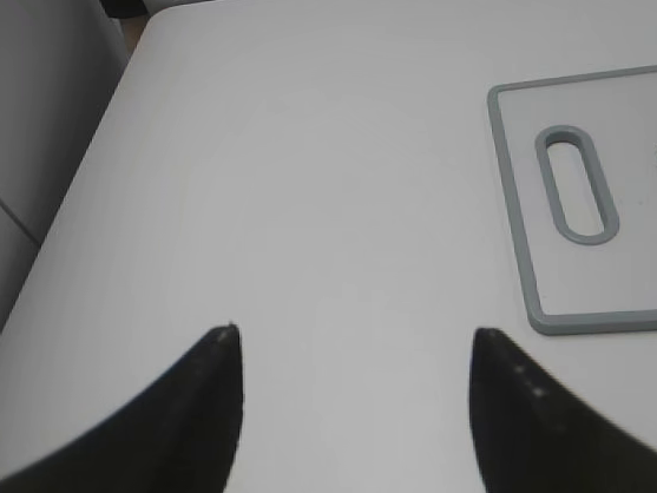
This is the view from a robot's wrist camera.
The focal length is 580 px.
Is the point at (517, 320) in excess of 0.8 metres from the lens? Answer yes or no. no
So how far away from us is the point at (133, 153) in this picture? 0.534 metres
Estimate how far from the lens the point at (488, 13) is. 0.551 metres
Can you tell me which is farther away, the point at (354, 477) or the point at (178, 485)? the point at (354, 477)
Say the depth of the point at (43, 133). 0.534 metres
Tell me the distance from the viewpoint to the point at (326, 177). 0.466 metres
